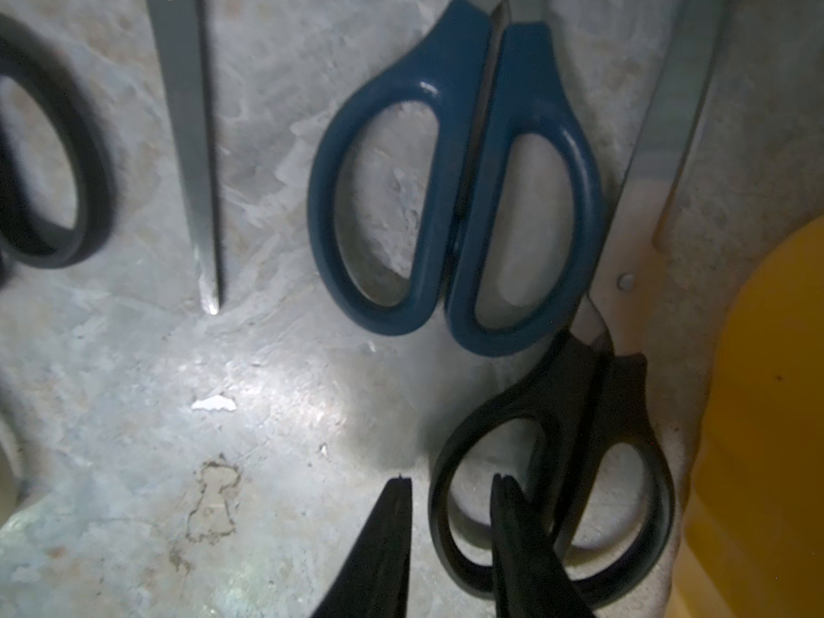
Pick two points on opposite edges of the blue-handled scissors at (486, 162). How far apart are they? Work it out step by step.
Actual size ~ 6.7 cm
Endpoints: (308, 204), (585, 139)
Size in pixels = sqrt((585 - 308)**2 + (204 - 139)**2) = 285 px
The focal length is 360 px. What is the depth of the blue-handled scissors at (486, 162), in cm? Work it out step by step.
Depth = focal length * actual size / size in pixels = 360 * 6.7 / 285 = 8.5 cm
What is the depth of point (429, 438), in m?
0.109
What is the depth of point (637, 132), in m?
0.095
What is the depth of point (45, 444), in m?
0.100
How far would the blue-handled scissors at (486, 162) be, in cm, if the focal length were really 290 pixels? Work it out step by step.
Depth = focal length * actual size / size in pixels = 290 * 6.7 / 285 = 6.8 cm
